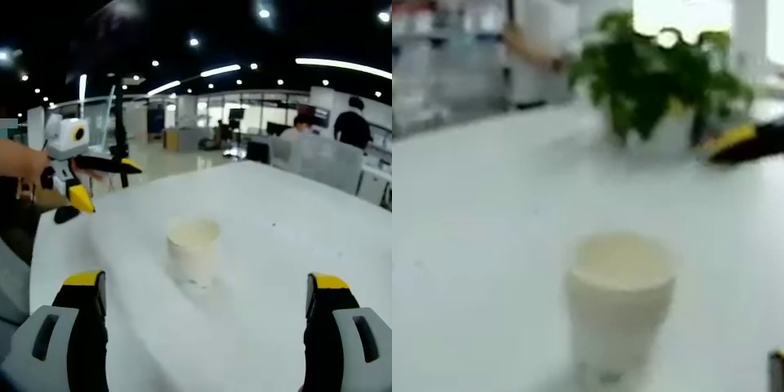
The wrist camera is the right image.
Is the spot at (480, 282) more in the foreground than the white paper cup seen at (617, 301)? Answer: no
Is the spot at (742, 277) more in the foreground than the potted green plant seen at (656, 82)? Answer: yes
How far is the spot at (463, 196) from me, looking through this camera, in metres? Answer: Somewhere near 0.632 metres.
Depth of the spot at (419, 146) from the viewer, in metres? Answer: Roughly 0.930 metres.
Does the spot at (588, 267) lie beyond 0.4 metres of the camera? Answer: no
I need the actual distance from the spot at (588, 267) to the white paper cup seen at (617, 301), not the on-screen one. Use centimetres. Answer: Roughly 2.9 centimetres in a straight line.
